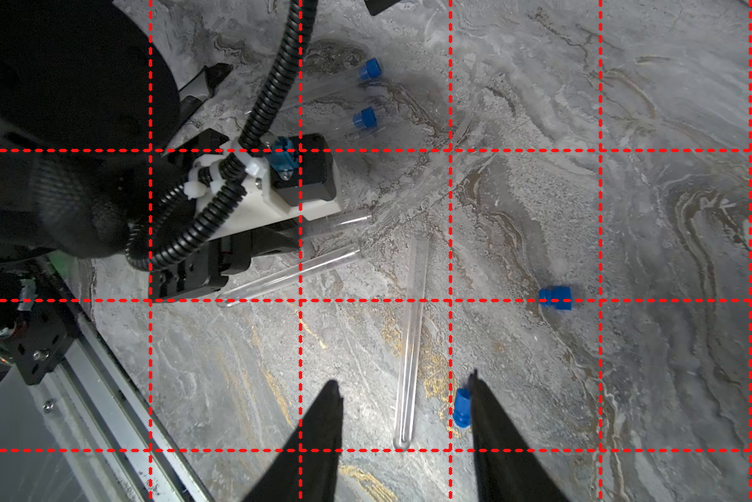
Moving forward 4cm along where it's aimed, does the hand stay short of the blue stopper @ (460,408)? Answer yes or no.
yes
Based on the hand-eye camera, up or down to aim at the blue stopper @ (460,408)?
down
